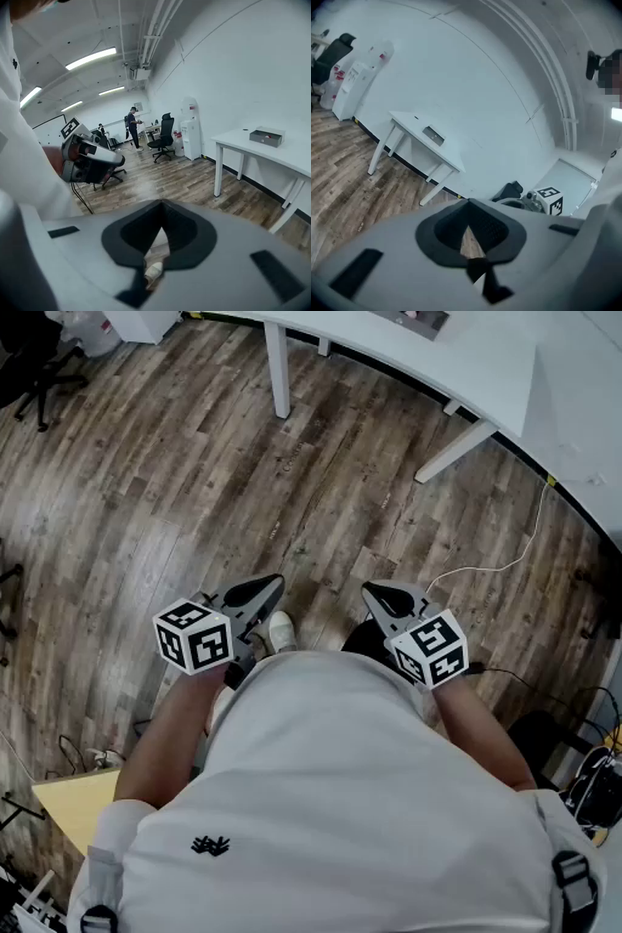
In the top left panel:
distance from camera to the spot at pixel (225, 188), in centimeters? It's roughly 105.8 cm from the lens.
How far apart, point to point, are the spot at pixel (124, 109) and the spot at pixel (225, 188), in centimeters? They're about 525.1 cm apart.
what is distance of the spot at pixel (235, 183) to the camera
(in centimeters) Somewhere near 106.0 cm.
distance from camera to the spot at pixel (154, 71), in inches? I'd estimate 109.3 in.
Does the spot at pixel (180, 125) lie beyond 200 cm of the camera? Yes
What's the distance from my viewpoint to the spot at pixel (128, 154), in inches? It's 137.9 in away.
